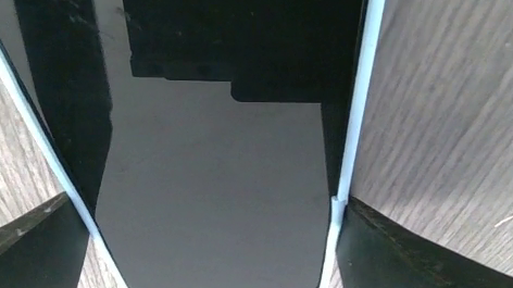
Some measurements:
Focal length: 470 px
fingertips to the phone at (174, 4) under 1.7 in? No.
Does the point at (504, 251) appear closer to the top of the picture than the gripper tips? No.
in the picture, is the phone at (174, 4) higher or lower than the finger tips Higher.
